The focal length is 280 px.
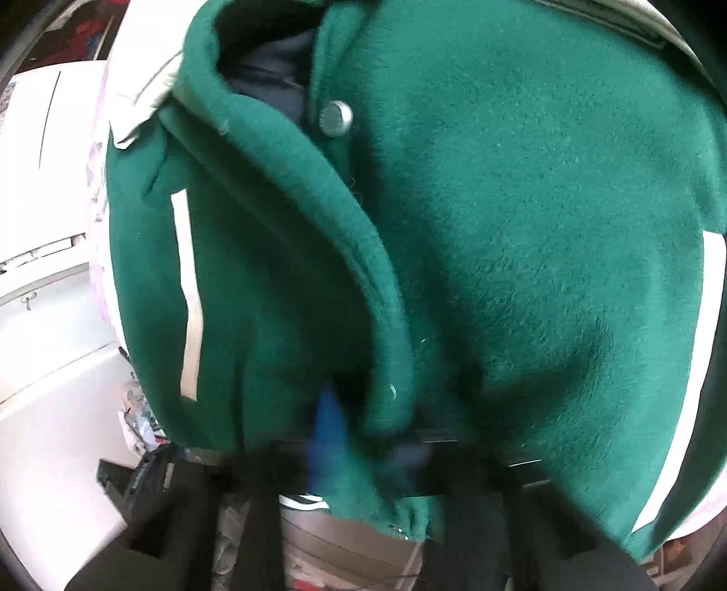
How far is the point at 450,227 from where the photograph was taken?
0.284 ft

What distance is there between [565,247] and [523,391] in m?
0.053

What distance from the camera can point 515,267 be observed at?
0.262 ft

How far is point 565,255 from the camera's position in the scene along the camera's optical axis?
0.071 m

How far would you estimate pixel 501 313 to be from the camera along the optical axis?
0.086 metres

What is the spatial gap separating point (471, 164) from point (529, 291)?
45 millimetres

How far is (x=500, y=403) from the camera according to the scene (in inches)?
3.68

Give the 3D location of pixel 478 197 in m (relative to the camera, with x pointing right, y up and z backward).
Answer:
(0.039, 0.036, -0.080)

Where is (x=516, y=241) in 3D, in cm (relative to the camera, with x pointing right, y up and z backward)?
(5.0, 2.2, -7.8)

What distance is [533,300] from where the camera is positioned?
0.079 m

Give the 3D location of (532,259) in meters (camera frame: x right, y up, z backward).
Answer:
(0.056, 0.016, -0.077)

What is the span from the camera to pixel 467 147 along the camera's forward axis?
0.247 ft

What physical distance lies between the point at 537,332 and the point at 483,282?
0.026 meters

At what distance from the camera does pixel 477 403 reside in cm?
9.8

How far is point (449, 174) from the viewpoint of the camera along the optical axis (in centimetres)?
8.1
